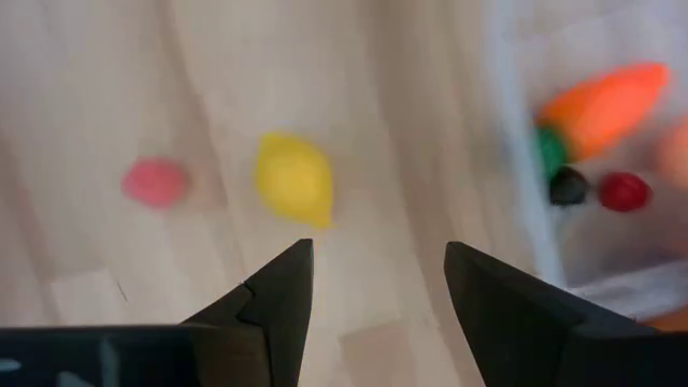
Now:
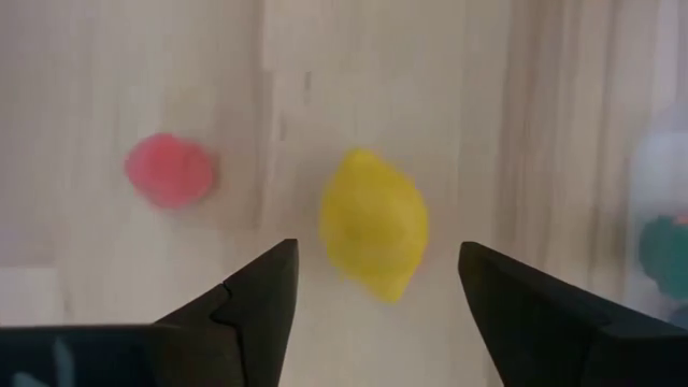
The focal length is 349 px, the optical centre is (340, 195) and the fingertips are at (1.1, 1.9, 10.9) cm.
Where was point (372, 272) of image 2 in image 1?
[299, 214]
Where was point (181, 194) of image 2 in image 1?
[167, 196]
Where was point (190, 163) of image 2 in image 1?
[166, 173]
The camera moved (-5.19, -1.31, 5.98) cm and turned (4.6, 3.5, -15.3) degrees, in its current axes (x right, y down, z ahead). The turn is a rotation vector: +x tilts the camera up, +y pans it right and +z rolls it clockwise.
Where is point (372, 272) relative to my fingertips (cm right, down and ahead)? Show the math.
Match in image 1: (299, 214)
Lens distortion: small
Corrected for the turn = (299, 214) rotated by (-4.6, -3.5, 15.3) degrees = (270, 228)
Disparity in x = 270 − 372 = -102 px
Pixels from centre = 270 − 340 = -70 px
Depth = (focal length × move right − pixels from centre × move ahead) ÷ disparity = (349 × (-5.19) − (-70) × 5.98) ÷ (-102) = (-1811.31 − (-418.6)) ÷ (-102) = -1392.71 ÷ (-102) = 13.7 cm
Right of the camera = (x − centre x) × depth ÷ focal length = (372 − 340) × 13.7 ÷ 349 = 1.3 cm
Down from the camera = (y − centre y) × depth ÷ focal length = (272 − 195) × 13.7 ÷ 349 = 3.0 cm
From the fingertips = (right, down, depth) − fingertips = (1.3, 3.0, 13.7) − (1.1, 1.9, 10.9) = (0.2, 1.1, 2.8) cm
Would closing now pinch that exact spot? no
